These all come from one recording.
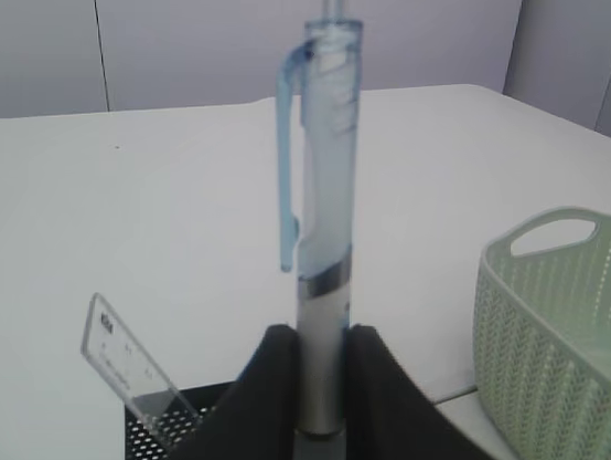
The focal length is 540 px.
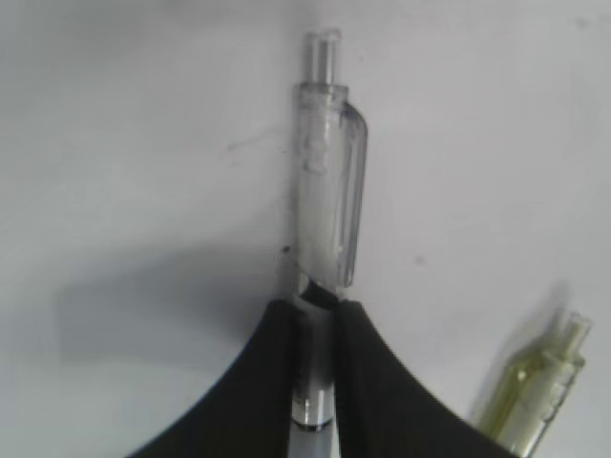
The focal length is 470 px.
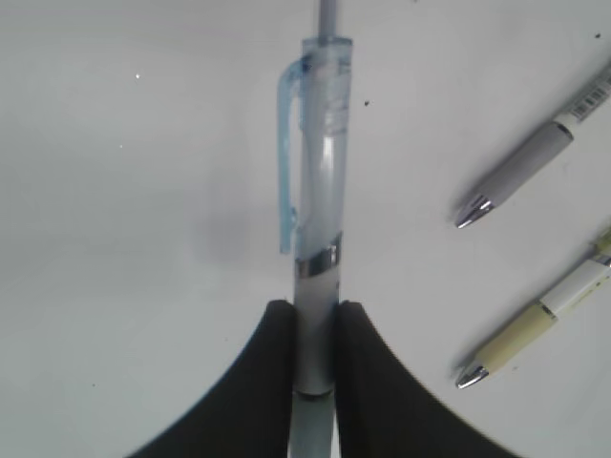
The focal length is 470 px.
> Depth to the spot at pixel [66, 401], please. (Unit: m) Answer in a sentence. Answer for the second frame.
Looking through the camera, the spot at pixel [66, 401] is about 0.119 metres away.
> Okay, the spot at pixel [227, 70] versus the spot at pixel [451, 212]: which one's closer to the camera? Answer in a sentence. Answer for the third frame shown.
The spot at pixel [227, 70] and the spot at pixel [451, 212] differ in depth, and the closer of them is the spot at pixel [227, 70].
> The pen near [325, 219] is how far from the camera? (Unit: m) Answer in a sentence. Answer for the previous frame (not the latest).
The pen near [325, 219] lies at roughly 0.109 metres from the camera.
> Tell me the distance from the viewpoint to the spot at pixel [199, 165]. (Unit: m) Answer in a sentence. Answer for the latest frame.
From the lens, the spot at pixel [199, 165] is about 0.178 metres away.
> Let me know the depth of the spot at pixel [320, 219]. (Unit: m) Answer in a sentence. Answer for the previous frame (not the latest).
The picture puts the spot at pixel [320, 219] at a depth of 0.109 metres.
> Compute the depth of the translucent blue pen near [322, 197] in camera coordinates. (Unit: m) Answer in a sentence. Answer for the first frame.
The translucent blue pen near [322, 197] sits 0.099 metres from the camera.
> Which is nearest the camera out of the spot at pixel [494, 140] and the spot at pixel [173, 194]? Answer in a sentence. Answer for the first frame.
When the spot at pixel [494, 140] and the spot at pixel [173, 194] are compared by distance to the camera, the closer is the spot at pixel [173, 194].
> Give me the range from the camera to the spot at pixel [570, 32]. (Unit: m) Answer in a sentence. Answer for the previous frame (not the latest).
The spot at pixel [570, 32] has a depth from the camera of 0.112 metres.
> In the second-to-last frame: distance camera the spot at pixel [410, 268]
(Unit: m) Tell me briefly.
The spot at pixel [410, 268] sits 0.123 metres from the camera.
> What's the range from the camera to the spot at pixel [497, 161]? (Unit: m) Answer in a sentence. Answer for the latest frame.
Relative to the camera, the spot at pixel [497, 161] sits at a depth of 0.195 metres.
